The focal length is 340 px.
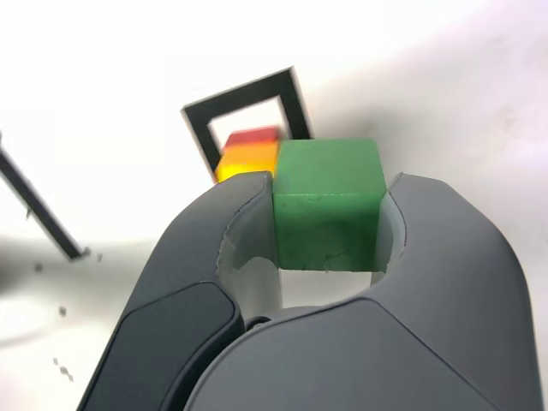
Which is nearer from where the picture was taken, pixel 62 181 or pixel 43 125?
pixel 43 125

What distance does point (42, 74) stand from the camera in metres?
0.27

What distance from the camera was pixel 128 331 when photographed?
0.07 metres

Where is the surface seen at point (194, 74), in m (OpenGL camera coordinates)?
(-0.061, 0.105, -0.265)

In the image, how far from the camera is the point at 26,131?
0.958 ft

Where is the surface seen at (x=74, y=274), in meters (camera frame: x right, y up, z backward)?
(-0.220, -0.076, -0.370)

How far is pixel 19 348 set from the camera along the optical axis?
434 mm

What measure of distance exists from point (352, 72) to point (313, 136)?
59mm

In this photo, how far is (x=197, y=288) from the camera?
7.4 cm

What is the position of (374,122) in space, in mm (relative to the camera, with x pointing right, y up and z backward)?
(87, 70, -280)

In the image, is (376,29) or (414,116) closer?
(376,29)

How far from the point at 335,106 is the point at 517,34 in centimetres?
14.0

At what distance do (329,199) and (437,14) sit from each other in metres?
0.21

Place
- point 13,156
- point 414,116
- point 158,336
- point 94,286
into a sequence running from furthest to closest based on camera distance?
point 94,286
point 13,156
point 414,116
point 158,336

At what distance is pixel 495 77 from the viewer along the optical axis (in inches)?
10.22

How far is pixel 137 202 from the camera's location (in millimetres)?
323

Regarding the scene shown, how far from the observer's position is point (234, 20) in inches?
9.70

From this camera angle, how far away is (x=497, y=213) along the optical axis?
317 millimetres

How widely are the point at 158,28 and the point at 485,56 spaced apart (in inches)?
9.82

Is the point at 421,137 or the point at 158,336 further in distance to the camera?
the point at 421,137

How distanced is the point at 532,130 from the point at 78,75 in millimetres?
378

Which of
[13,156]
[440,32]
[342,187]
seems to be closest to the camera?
[342,187]

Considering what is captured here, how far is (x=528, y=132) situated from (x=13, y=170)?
0.46 meters
